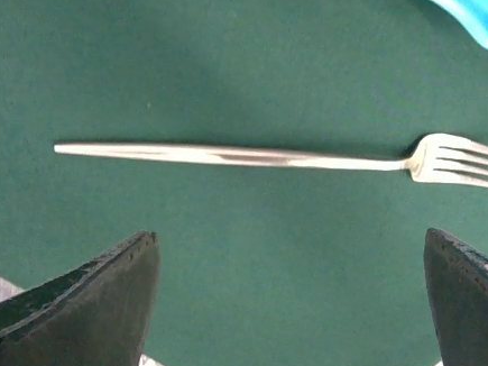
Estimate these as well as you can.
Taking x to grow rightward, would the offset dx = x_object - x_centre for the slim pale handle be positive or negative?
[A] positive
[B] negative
B
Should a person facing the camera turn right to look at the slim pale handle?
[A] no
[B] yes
B
